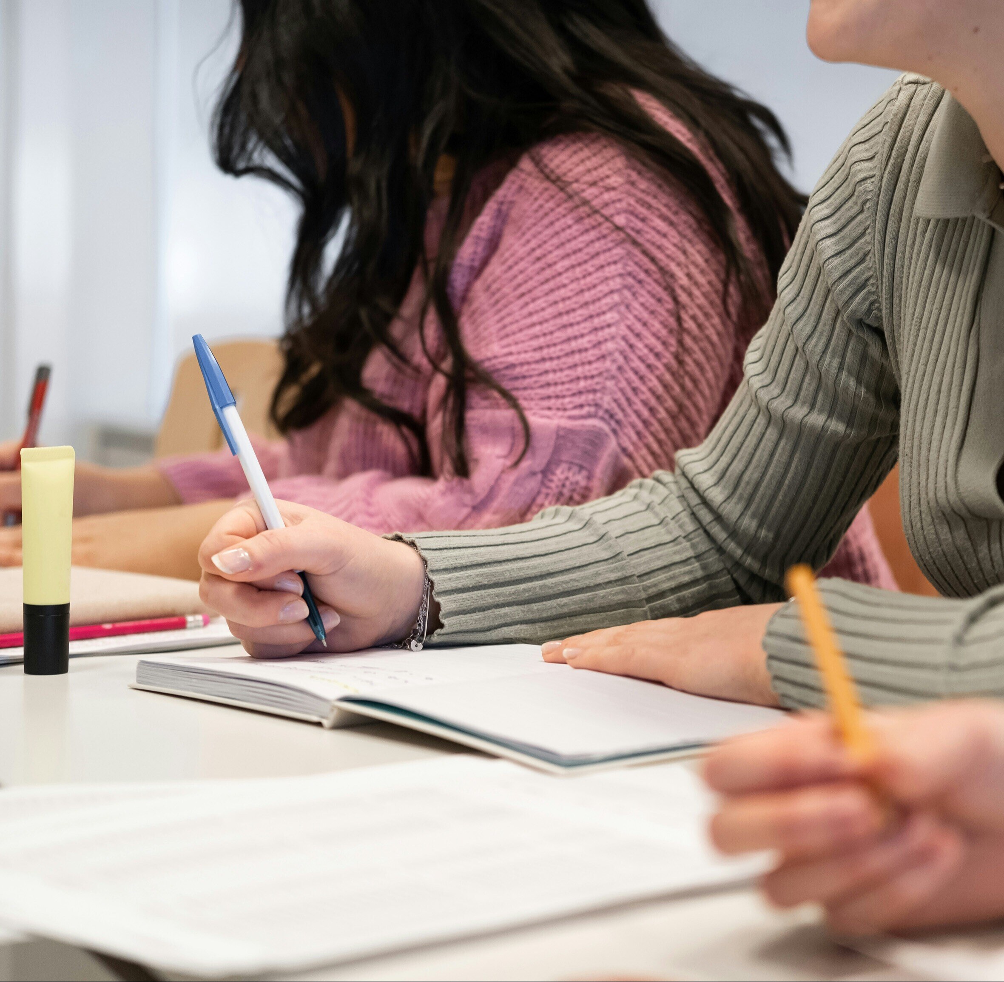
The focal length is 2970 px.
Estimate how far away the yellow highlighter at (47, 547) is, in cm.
141.6
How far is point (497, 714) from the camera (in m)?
1.314
